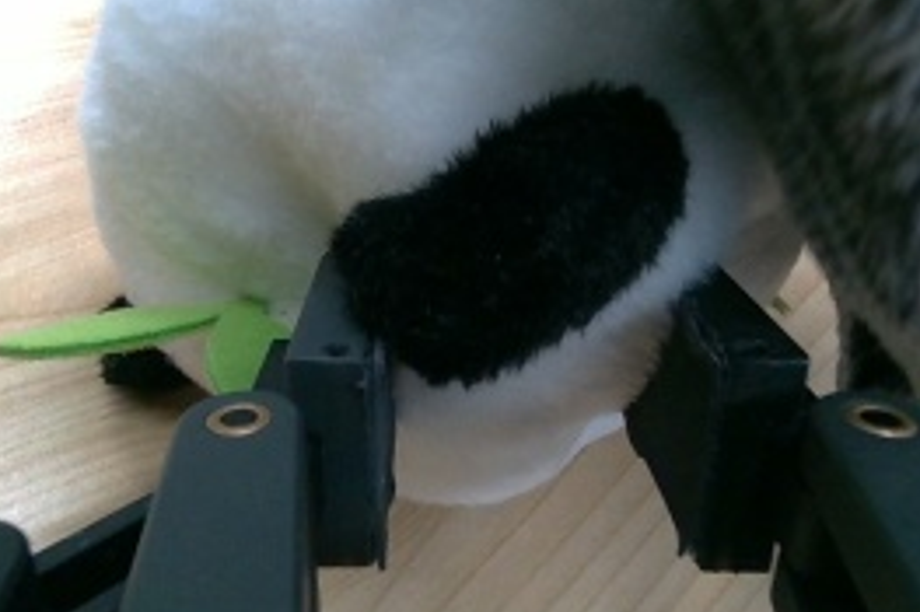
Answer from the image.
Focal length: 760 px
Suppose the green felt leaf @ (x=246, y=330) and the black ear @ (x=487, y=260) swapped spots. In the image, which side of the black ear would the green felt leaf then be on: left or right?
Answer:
Right
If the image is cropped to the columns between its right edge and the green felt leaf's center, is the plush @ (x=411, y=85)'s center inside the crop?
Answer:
Yes
